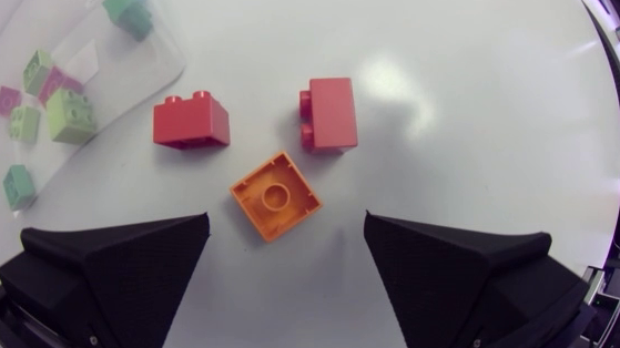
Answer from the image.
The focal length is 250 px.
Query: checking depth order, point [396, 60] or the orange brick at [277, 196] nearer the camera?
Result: orange brick at [277, 196]
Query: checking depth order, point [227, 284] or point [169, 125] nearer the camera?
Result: point [169, 125]
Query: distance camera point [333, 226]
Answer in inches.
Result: 5.4
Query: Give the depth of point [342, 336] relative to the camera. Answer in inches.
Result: 5.4
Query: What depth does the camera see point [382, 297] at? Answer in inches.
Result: 5.4
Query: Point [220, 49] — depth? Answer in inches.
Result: 5.3
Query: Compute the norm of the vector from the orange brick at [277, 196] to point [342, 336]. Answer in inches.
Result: 4.0
